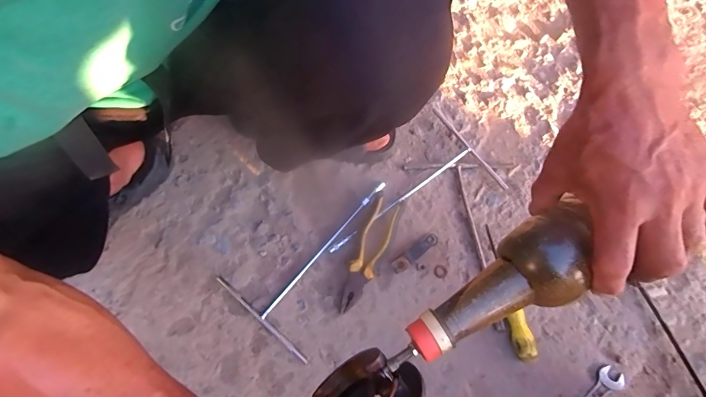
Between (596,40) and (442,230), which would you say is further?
(442,230)

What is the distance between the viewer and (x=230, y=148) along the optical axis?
0.64 metres

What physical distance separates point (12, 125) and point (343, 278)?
1.384ft

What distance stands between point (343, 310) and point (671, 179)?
16.70 inches

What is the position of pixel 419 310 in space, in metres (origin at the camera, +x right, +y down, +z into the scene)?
(0.101, 0.171, 0.561)

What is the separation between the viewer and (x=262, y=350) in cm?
54.5

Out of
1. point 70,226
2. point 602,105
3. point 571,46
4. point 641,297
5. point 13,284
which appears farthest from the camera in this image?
point 571,46

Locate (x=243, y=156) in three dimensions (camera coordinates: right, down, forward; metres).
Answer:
(-0.189, -0.073, 0.635)

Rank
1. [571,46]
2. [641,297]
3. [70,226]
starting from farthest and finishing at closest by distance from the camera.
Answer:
[571,46], [641,297], [70,226]

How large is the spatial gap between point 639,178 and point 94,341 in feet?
1.39

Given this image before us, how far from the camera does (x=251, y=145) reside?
63.7 centimetres

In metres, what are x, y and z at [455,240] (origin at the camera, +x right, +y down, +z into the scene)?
(0.166, 0.068, 0.596)

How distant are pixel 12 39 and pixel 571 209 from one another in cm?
38.2

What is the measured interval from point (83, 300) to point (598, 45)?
17.87 inches

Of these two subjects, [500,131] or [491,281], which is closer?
[491,281]

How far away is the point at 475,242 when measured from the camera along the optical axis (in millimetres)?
591

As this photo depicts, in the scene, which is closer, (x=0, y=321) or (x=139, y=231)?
(x=0, y=321)

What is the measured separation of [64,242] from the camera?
44.6cm

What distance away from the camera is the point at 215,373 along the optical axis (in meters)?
0.54

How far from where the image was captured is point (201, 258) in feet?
1.93

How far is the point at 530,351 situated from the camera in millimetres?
520

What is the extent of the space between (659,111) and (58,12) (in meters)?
0.36

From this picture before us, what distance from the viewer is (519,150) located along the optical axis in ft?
2.11
